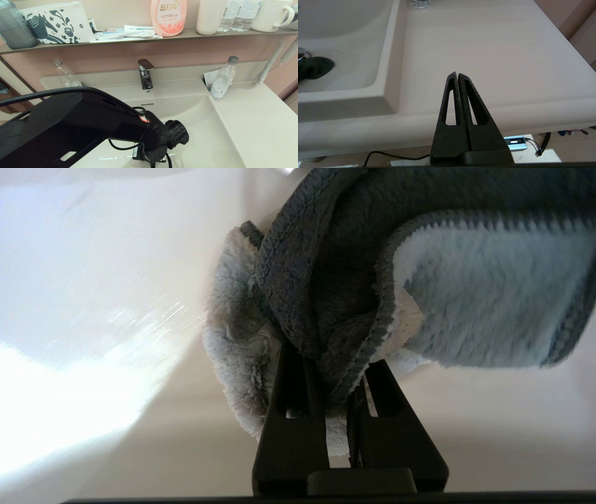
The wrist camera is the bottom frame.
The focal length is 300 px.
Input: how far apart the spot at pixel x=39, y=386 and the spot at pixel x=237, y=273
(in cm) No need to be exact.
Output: 15 cm
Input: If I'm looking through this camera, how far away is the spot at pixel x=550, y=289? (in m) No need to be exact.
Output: 0.11 m
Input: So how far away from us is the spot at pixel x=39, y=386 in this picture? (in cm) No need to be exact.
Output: 18 cm
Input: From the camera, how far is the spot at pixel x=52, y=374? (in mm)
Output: 174 mm
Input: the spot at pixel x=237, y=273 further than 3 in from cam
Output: yes
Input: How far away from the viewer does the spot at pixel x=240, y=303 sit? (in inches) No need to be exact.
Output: 5 in
